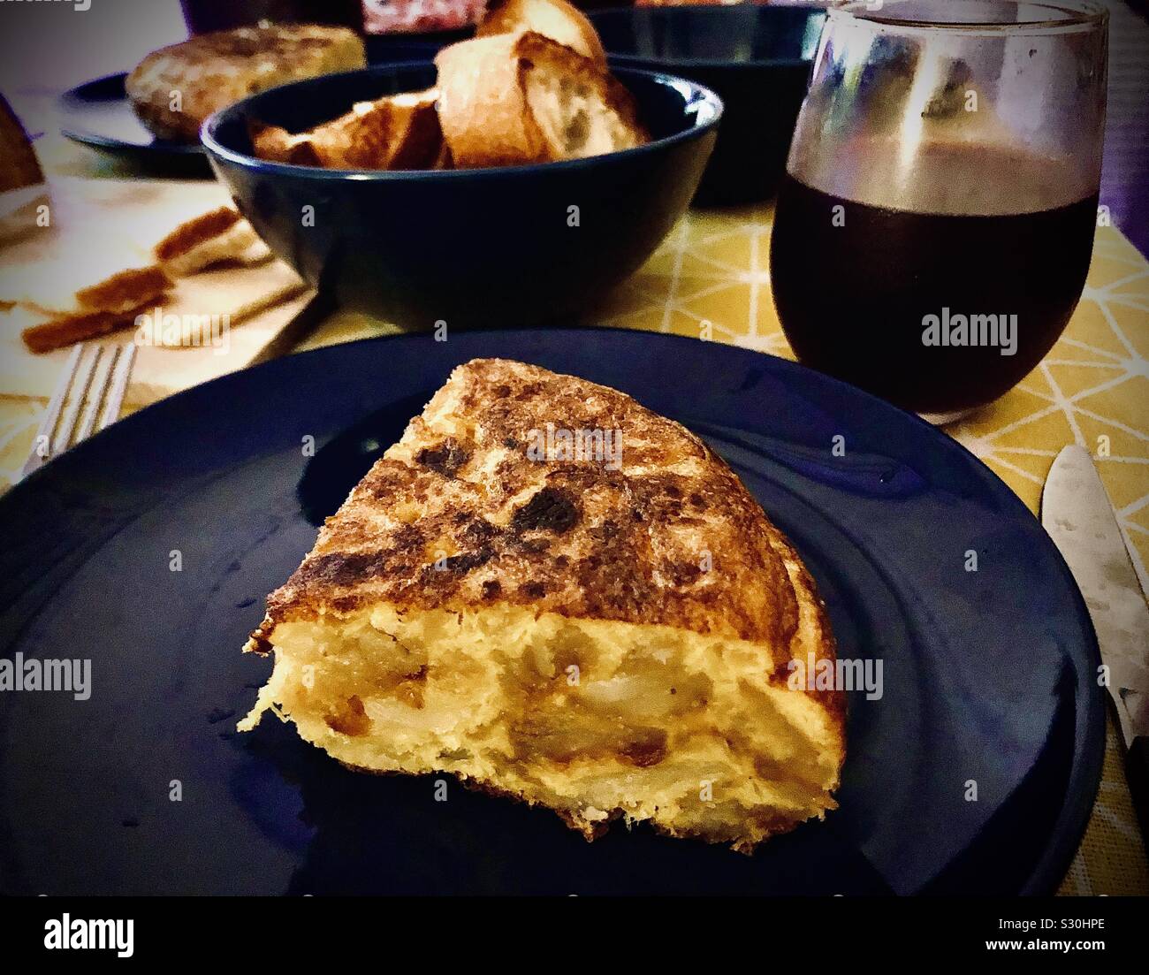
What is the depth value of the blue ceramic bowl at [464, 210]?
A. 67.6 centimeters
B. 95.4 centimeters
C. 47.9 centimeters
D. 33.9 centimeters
D
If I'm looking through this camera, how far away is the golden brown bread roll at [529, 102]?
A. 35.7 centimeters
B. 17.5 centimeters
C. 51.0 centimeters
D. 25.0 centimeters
A
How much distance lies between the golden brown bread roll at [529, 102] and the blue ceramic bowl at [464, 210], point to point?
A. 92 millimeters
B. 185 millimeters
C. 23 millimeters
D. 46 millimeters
D
